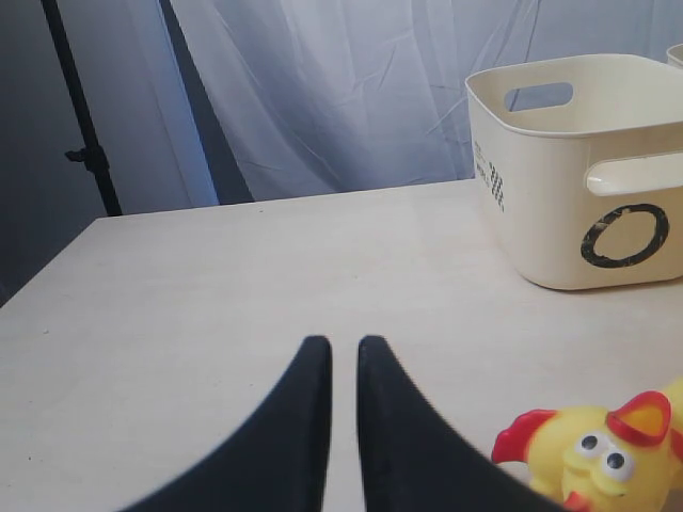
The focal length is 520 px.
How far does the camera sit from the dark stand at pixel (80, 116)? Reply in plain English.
Looks like 786 mm.

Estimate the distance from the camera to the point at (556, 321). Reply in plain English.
Roughly 416 mm from the viewpoint.

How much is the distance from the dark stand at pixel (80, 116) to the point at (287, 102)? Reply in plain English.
Around 314 mm.

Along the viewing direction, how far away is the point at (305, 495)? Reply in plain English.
64 mm, roughly.

